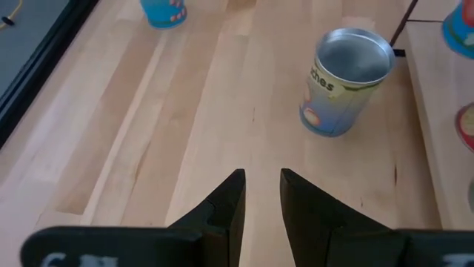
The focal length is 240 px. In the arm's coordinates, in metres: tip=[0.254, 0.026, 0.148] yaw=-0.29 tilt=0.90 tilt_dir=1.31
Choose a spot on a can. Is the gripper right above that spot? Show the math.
Can: pixel (354, 58)
Spot straight below the gripper: (256, 234)
Error right in the picture ≈ 0.091 m
Error up in the picture ≈ 0.129 m
Picture right, in the arm's axes = (cos(yaw), sin(yaw)) = (cos(-0.29), sin(-0.29)) = (0.958, -0.286)
Picture up, in the arm's axes = (-sin(yaw), cos(yaw)) = (0.286, 0.958)
Move = error right × picture right + error up × picture up = 0.091 × (0.958, -0.286) + 0.129 × (0.286, 0.958) = (0.124, 0.098) m
Target = tip + move = (0.254, 0.026) + (0.124, 0.098) = (0.378, 0.124) m
Length of the move = √(0.124² + 0.098²) = 0.158 m
Lined up (within 0.02 m)? 0.158 ≥ 0.02, so no
